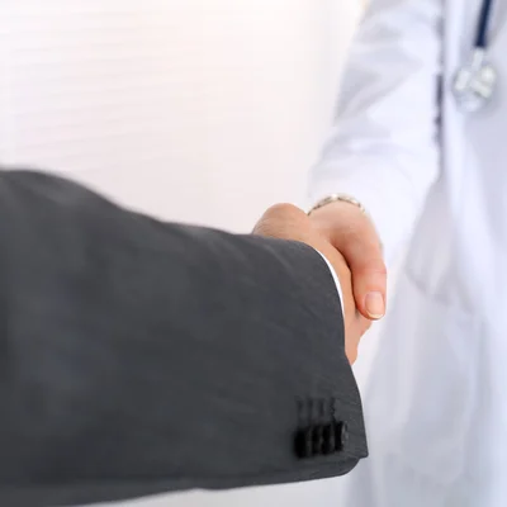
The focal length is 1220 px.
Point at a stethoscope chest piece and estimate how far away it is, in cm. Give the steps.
Pixel: (474, 83)
Edge pixels: (467, 112), (484, 51)
Apparent span = √((484 - 467)² + (112 - 51)²) = 63 px
Actual span ≈ 6.5 cm
Depth = focal length · actual span / apparent span = 1220 · 6.5 / 63 = 125.9 cm
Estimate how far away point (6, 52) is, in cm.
151.1
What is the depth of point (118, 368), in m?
0.685
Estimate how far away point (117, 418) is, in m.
0.682
